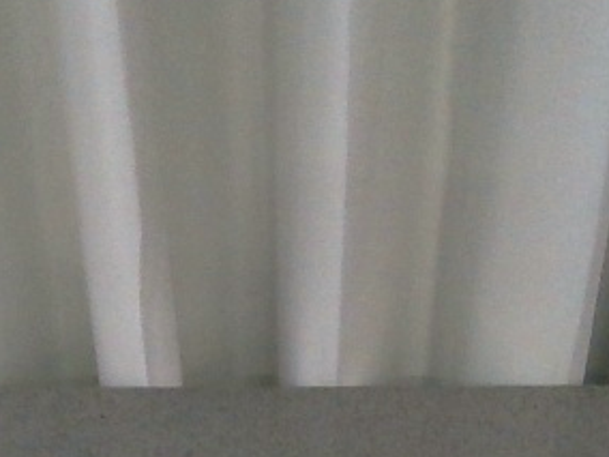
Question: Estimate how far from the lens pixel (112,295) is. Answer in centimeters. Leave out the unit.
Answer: 61.8

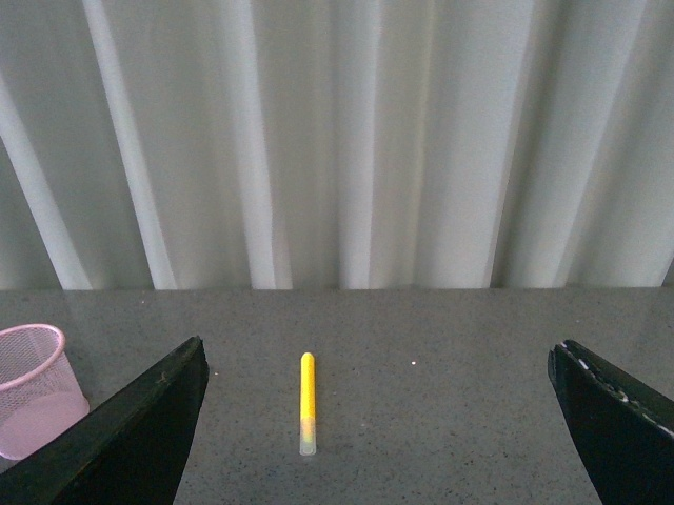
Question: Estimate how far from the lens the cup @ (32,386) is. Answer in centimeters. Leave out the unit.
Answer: 35.6

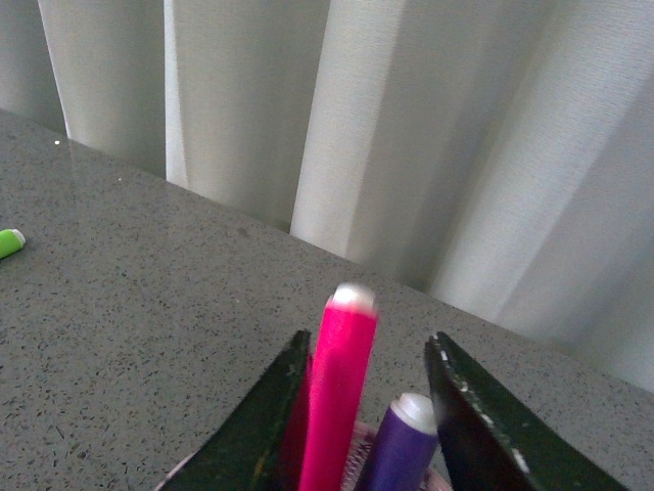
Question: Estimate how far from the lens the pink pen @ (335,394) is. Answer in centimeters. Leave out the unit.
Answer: 10.3

